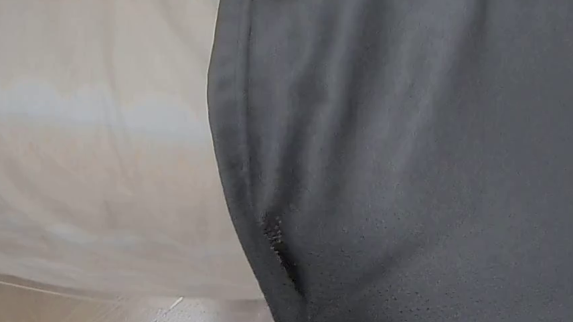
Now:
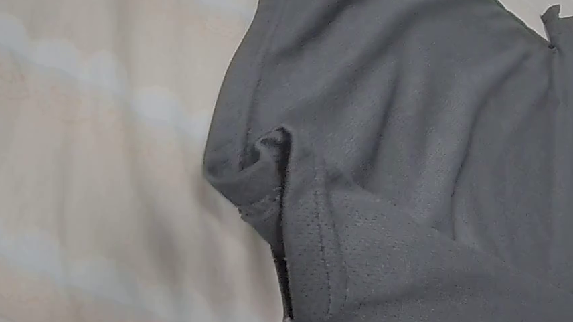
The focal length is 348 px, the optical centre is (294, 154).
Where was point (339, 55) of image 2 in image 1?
out of view
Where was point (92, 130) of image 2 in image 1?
[128, 0]
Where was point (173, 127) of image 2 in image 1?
out of view
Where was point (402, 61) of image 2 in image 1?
out of view
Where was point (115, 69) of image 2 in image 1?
out of view
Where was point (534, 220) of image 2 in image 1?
out of view
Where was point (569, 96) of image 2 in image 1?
out of view
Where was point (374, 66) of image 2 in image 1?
out of view
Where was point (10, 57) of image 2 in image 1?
out of view
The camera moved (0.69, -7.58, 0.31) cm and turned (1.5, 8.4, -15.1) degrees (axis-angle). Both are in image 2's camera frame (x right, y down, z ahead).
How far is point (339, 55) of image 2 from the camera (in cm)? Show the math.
Same point in image 1: out of view, so can't triangulate
Depth ≈ 19.8 cm
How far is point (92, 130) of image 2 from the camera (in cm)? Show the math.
Same point in image 1: (128, 0)
Lens distortion: too large to triangulate
Depth ≈ 12.8 cm
